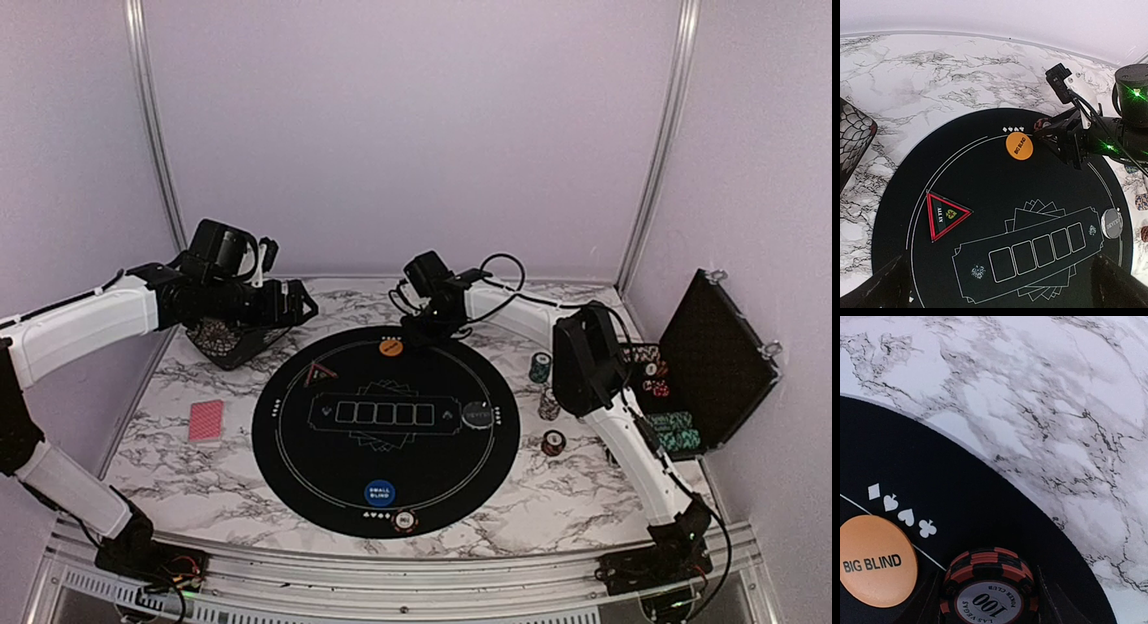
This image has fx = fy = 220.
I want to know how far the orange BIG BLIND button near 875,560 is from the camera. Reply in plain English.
9.1 cm from the camera.
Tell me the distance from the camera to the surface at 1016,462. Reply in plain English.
Estimated at 10.7 cm.
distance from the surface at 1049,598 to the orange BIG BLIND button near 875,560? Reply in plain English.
They're about 8.0 cm apart.
